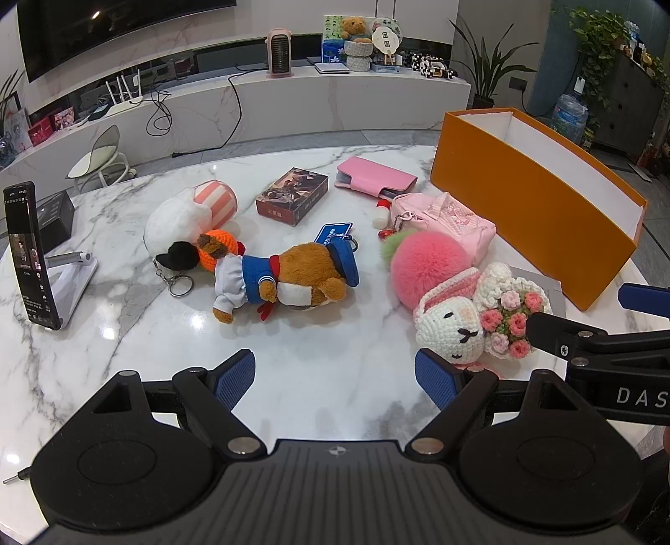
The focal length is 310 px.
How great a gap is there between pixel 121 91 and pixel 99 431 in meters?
1.76

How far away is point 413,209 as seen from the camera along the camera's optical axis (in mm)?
328

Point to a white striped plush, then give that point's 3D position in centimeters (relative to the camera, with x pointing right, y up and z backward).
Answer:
[189,210], at (-14.7, 7.1, -28.3)

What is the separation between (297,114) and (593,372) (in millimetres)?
1518

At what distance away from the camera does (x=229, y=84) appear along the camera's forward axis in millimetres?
1145

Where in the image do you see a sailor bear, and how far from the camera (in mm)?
(285,281), 252 mm

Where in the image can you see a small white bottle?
(381, 212)

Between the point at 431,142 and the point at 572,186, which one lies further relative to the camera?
the point at 431,142

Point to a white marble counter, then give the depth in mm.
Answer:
(293,97), 1254 mm

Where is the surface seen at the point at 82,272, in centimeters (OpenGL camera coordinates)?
(-32.7, 1.1, -30.5)

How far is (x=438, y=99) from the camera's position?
139.4cm

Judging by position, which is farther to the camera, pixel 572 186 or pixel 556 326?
pixel 572 186

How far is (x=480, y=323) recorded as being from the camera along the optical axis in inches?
8.87

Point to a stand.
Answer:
(77, 285)

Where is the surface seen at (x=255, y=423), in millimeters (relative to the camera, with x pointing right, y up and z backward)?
(-64, -112, -224)

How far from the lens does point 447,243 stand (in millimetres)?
269

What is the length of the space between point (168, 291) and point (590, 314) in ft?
1.64

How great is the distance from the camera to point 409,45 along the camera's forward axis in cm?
135.3

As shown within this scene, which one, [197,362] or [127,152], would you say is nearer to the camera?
[197,362]

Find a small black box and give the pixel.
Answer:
(55, 218)

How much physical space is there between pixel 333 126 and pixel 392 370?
1.43 meters

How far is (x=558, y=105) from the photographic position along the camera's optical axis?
1.53 m

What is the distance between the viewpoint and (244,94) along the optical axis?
1.19 m
